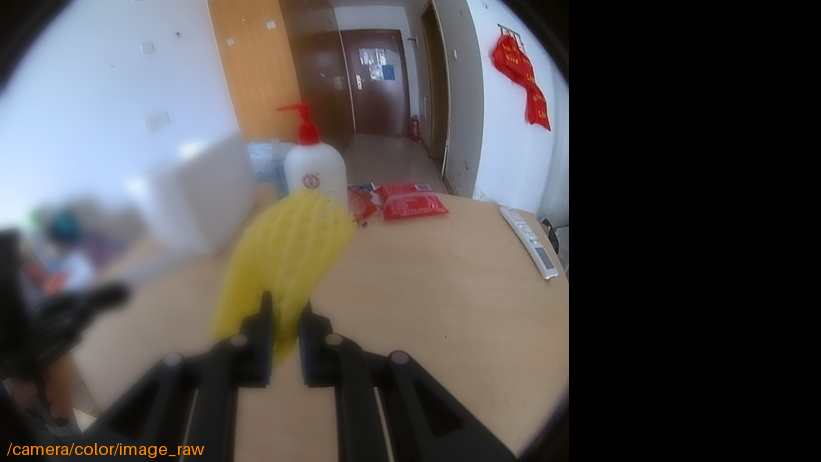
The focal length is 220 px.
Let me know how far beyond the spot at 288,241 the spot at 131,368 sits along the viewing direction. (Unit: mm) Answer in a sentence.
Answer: The gap is 94 mm.
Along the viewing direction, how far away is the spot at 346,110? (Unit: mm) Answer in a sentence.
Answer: It's roughly 2683 mm from the lens.
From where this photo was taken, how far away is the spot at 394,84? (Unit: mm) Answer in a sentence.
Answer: The spot at 394,84 sits about 2565 mm away.
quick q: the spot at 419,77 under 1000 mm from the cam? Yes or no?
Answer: No
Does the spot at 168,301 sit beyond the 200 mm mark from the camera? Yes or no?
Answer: Yes
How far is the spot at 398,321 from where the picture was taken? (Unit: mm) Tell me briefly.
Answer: Close to 202 mm.
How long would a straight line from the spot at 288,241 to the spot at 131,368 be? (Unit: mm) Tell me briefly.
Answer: Straight line: 286 mm.
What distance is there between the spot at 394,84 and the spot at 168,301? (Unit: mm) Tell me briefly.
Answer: Just about 4047 mm.
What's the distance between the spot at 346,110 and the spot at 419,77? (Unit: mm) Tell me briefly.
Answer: Roughly 1416 mm.
